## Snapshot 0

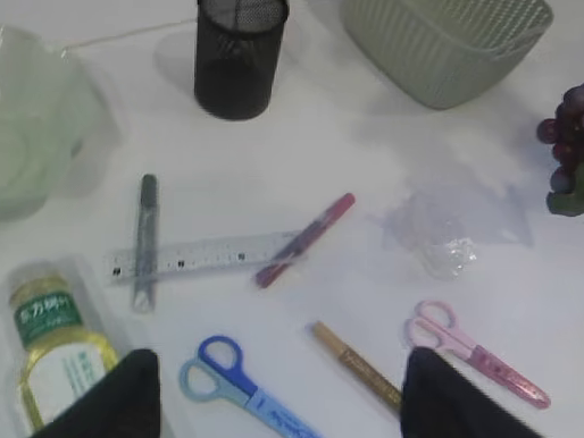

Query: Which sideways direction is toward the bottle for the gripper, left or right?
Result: Left
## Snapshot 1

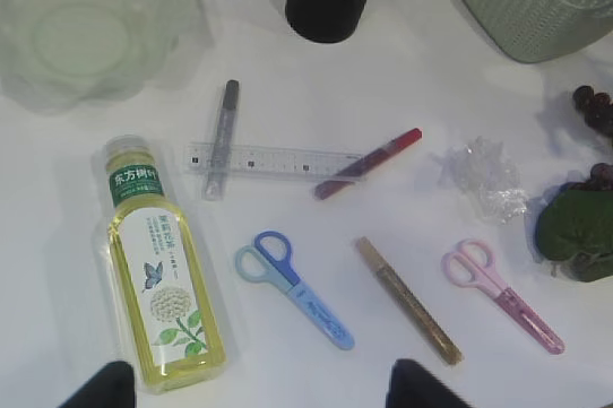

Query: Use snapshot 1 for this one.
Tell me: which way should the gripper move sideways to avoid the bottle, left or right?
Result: Right
